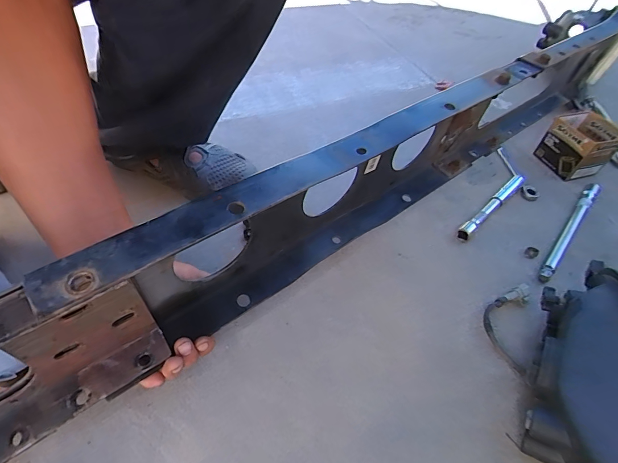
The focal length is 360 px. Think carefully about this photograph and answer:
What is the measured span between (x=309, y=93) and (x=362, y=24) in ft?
1.474

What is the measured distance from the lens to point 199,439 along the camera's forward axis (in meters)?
0.344

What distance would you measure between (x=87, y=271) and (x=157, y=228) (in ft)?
0.162

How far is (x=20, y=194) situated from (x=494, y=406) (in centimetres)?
47.3

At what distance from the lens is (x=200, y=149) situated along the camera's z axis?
1.764 feet

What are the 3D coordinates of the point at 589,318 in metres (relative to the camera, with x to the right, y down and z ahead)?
(0.270, 0.084, 0.350)

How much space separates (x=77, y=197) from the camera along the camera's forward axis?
0.936ft

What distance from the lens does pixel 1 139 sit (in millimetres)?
258

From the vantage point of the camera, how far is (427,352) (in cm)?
41.2

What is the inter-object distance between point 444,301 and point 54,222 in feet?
1.366

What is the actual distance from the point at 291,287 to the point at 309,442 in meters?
0.171

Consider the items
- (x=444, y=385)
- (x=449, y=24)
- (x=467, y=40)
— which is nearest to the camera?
(x=444, y=385)

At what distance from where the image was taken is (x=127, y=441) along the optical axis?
0.339m

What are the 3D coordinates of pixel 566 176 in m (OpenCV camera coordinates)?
(0.426, -0.092, 0.603)

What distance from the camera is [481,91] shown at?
426 mm

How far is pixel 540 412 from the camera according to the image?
319 millimetres

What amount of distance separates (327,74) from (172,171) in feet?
1.502

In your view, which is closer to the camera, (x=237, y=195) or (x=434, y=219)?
(x=237, y=195)

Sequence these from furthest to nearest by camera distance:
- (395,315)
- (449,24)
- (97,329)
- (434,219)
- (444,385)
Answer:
(449,24)
(434,219)
(395,315)
(444,385)
(97,329)

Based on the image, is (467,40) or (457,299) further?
(467,40)

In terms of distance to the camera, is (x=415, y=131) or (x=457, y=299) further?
(x=457, y=299)

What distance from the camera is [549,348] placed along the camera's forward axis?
1.148ft

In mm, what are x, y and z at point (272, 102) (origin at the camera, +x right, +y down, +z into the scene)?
(-71, -254, 716)
